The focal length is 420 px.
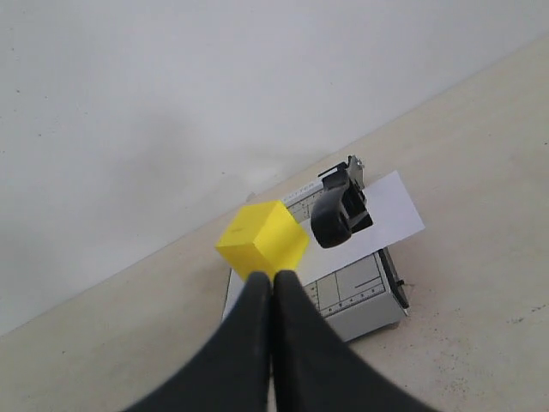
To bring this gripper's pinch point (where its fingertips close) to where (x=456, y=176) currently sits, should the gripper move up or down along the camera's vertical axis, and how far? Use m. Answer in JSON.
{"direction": "up", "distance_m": 0.044}

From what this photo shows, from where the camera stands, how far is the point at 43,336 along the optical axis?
778 millimetres

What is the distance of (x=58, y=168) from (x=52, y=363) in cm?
30.7

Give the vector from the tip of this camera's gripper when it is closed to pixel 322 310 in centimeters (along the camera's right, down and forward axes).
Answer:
(4.2, 7.3, 24.4)

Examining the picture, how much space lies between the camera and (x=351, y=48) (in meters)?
0.59

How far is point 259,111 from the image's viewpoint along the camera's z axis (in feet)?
2.08

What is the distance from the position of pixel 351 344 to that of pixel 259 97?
38.2 cm

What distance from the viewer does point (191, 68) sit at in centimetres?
60.2

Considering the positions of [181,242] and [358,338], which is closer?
[358,338]

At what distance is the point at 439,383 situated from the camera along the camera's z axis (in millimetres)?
298

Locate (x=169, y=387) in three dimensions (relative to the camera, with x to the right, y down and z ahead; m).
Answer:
(-0.016, 0.031, 0.065)

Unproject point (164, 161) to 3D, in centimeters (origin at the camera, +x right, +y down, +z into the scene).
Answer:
(-17.5, -4.1, 67.8)

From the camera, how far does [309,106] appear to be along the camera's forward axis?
2.065 ft

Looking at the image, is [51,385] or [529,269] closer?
[529,269]

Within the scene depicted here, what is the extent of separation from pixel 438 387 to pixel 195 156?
0.48m

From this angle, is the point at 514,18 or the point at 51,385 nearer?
the point at 514,18

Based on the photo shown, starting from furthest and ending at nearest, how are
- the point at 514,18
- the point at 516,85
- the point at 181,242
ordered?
the point at 181,242 > the point at 514,18 > the point at 516,85

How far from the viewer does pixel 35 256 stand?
77.8cm

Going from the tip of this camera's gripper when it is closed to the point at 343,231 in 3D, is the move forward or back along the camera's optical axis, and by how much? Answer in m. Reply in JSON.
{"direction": "forward", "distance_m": 0.098}

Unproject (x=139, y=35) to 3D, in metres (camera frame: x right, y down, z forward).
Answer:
(-0.183, -0.207, 0.581)

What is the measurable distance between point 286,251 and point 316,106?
281 millimetres

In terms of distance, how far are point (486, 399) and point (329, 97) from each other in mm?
444

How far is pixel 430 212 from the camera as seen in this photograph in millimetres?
438

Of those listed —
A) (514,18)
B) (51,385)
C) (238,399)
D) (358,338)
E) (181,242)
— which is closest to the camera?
(238,399)

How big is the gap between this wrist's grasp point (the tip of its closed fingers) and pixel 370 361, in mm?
260

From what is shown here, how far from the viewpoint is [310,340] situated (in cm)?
8.1

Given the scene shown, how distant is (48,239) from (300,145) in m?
0.48
